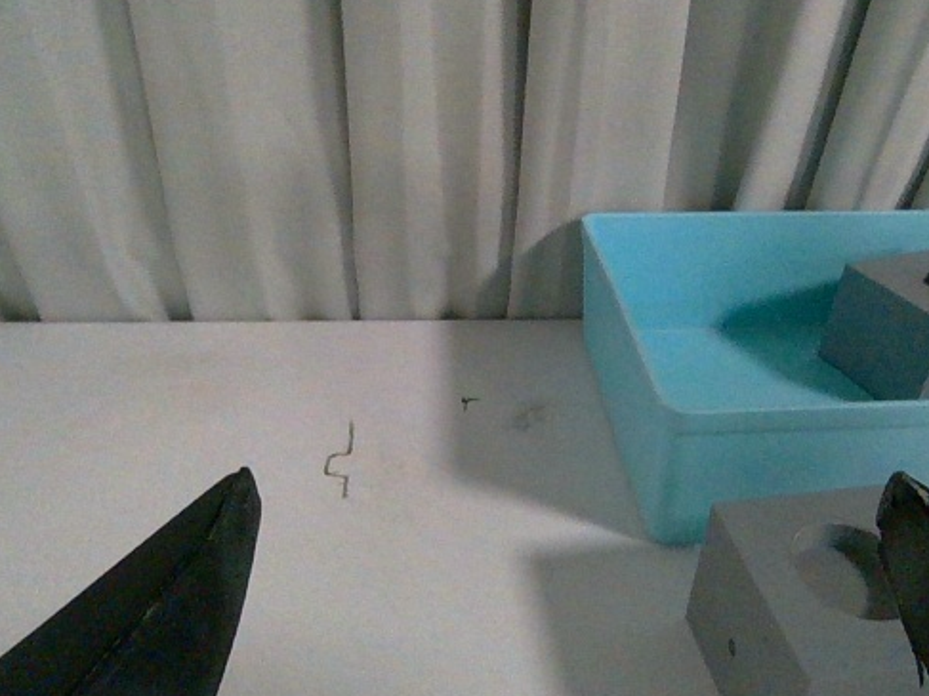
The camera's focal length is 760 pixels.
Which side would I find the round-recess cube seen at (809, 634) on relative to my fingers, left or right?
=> Right
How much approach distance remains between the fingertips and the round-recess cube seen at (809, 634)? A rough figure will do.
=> ~4 in
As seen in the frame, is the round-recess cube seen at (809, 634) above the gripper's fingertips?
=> No
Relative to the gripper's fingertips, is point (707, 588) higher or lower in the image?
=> Lower
